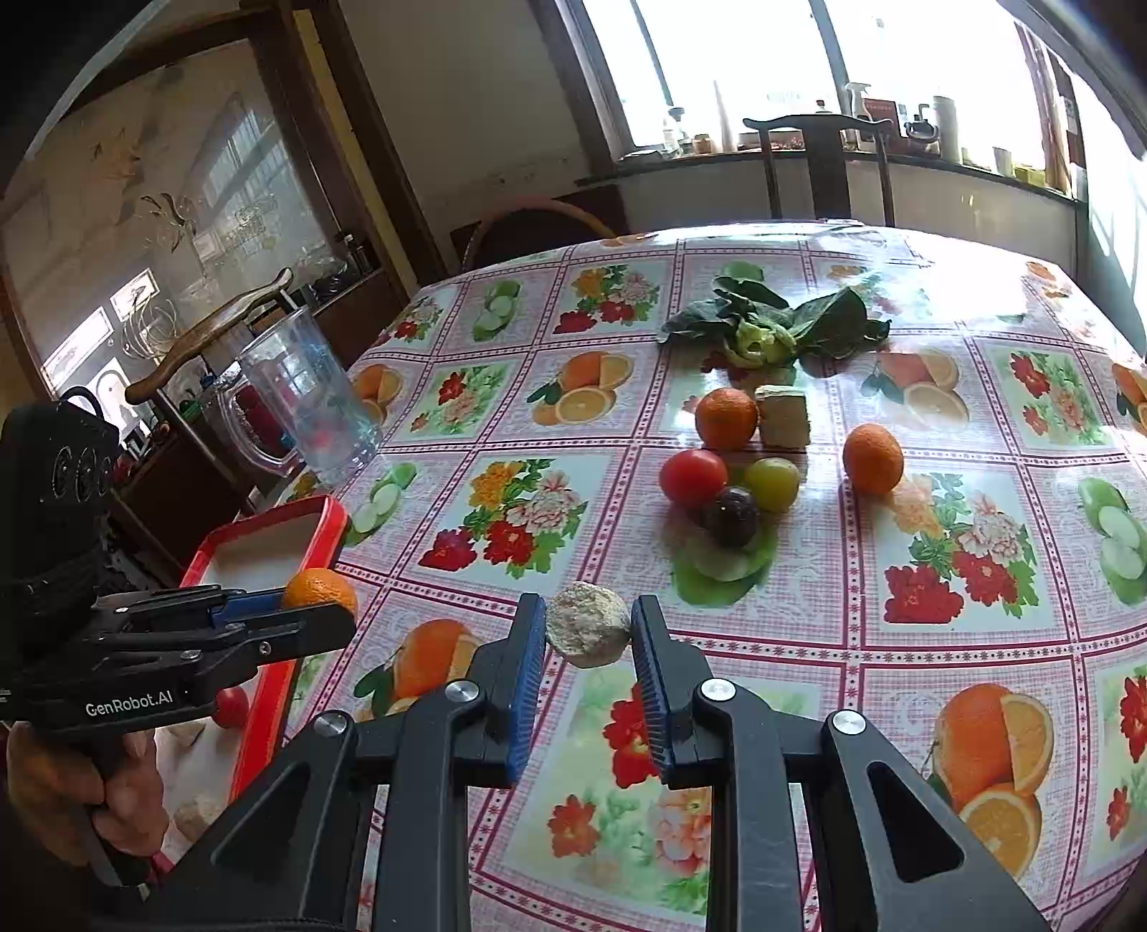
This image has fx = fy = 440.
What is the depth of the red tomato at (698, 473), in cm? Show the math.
Actual span: about 3.3 cm
Edges: (664, 493), (722, 460)
Span in the image = sqrt((722 - 664)^2 + (493 - 460)^2) = 67 px
Depth = focal length * actual span / span in the image = 440 * 3.3 / 67 = 21.7 cm
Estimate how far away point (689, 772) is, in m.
0.065
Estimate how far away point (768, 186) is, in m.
1.012
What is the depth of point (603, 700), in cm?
16.4
